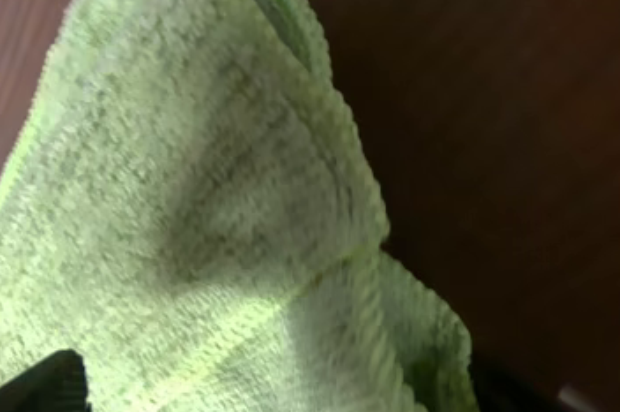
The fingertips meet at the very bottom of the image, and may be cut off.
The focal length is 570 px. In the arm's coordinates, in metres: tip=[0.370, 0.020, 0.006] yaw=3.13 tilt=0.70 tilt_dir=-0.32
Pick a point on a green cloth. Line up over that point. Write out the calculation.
Green cloth: at (168, 250)
Spot straight below the gripper: (294, 385)
Gap right in the picture ≈ -0.031 m
Gap up in the picture ≈ 0.018 m
Picture right, in the arm's axes = (cos(yaw), sin(yaw)) = (cos(3.13), sin(3.13)) = (-1.000, 0.012)
Picture up, in the arm's axes = (-sin(yaw), cos(yaw)) = (-0.012, -1.000)
Move = gap right × picture right + gap up × picture up = -0.031 × (-1.000, 0.012) + 0.018 × (-0.012, -1.000) = (0.031, -0.018) m
Target = tip + move = (0.370, 0.020) + (0.031, -0.018) = (0.401, 0.002) m
Length of the move = √(0.031² + (-0.018)²) = 0.036 m
Lined up already (within 0.02 m)? 0.036 ≥ 0.02, so no
